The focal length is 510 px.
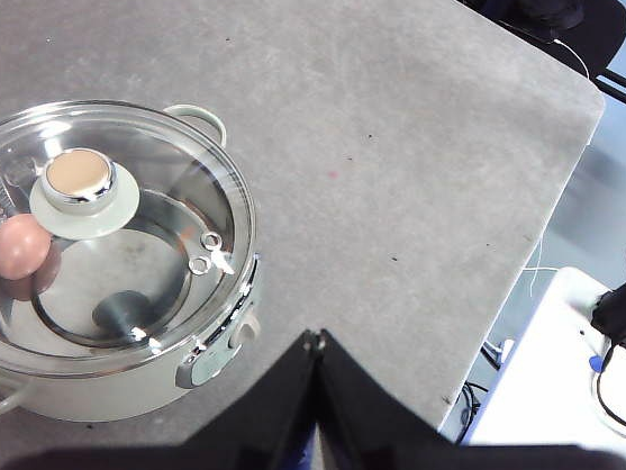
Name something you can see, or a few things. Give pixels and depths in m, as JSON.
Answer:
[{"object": "white stand", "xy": [554, 367], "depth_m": 0.531}, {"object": "black chair", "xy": [606, 27], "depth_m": 1.669}, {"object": "pot", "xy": [105, 310], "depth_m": 0.476}, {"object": "brown-orange egg", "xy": [17, 245], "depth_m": 0.428}]

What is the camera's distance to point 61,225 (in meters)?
0.35

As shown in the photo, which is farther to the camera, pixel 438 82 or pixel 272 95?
pixel 438 82

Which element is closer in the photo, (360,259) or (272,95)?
(360,259)

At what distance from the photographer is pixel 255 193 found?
60.1 cm

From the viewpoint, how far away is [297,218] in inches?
23.38

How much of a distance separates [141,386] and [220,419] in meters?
0.31

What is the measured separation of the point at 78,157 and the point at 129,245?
0.18 meters

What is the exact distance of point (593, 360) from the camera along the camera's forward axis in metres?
0.54

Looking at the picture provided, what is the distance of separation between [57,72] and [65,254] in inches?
10.68

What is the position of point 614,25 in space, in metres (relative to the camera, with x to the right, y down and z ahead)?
(0.987, -0.688, 1.685)

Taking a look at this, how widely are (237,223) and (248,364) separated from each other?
151 millimetres

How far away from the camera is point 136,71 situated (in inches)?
26.26

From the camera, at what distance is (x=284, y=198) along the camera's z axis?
0.61 meters

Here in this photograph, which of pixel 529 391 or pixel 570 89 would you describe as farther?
pixel 570 89

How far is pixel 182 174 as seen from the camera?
480 millimetres

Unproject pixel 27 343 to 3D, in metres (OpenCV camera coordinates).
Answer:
(-0.246, 0.094, 0.442)

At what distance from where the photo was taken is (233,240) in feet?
1.38
